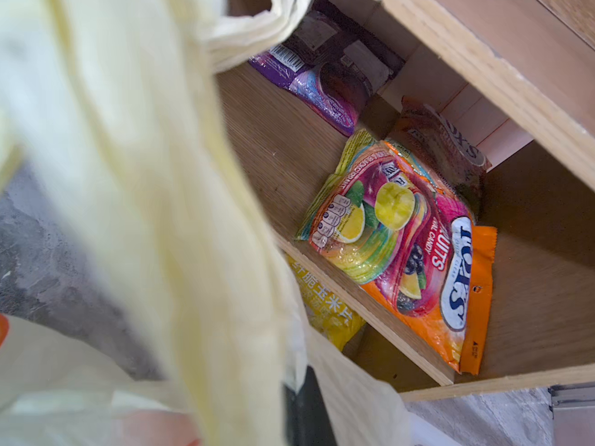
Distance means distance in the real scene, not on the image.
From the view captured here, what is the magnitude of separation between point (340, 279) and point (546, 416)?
1.709ft

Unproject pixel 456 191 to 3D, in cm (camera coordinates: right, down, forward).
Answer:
(15.6, -3.0, 30.1)

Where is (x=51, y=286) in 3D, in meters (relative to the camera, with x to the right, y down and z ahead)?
(-0.234, 0.056, 0.288)

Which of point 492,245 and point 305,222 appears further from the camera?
point 492,245

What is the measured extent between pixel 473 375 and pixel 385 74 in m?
0.309

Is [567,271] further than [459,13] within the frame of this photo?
Yes

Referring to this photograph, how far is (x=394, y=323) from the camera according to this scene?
22.2 cm

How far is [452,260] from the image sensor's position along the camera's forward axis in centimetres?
23.2

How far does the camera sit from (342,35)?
346mm

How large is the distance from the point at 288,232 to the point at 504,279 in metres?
0.174

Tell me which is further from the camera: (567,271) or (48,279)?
(48,279)

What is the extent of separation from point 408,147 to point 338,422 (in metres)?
0.242

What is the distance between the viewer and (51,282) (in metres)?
0.289

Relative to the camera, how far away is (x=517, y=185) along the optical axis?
304 millimetres

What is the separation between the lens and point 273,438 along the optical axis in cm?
6.8

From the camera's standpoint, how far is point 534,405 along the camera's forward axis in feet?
1.638

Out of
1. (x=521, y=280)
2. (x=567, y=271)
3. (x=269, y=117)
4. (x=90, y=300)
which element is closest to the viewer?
(x=567, y=271)

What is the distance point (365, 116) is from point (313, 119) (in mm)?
75

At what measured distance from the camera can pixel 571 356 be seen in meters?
0.166

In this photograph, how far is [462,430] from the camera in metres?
0.417

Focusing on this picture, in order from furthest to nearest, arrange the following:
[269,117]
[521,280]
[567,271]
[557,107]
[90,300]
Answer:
[90,300]
[269,117]
[521,280]
[567,271]
[557,107]

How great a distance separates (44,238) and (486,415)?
594mm

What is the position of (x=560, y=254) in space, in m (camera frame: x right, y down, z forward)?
(0.181, 0.020, 0.213)
